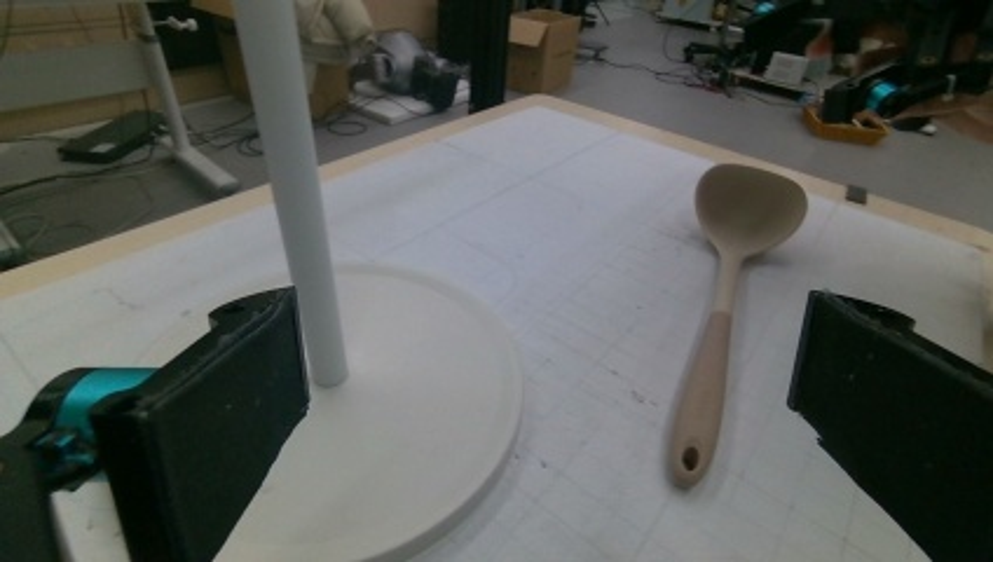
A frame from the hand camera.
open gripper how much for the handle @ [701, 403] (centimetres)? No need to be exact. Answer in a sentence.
The breadth of the handle @ [701, 403] is about 2 centimetres.

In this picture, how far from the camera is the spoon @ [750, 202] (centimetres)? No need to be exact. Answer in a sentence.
From the viewpoint of this photo, the spoon @ [750, 202] is 42 centimetres away.

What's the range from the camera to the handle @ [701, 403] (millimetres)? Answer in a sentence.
In this image, the depth of the handle @ [701, 403] is roughly 270 millimetres.

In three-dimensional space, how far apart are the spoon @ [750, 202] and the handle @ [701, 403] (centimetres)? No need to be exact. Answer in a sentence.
A straight line from the spoon @ [750, 202] to the handle @ [701, 403] would be 23 centimetres long.

